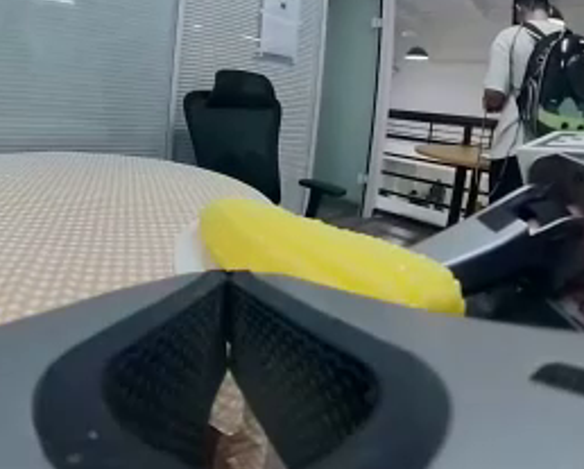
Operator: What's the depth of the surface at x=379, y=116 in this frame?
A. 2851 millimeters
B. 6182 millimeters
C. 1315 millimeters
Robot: A. 2851 millimeters
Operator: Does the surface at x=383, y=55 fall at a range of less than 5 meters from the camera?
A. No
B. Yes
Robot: B. Yes
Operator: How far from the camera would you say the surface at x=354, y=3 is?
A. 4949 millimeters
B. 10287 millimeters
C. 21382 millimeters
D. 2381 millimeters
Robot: D. 2381 millimeters
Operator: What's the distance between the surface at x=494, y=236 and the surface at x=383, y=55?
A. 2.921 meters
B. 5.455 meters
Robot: A. 2.921 meters
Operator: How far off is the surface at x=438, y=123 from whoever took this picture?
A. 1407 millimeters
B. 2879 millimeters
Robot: B. 2879 millimeters
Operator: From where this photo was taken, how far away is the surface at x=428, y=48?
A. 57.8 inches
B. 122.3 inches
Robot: B. 122.3 inches
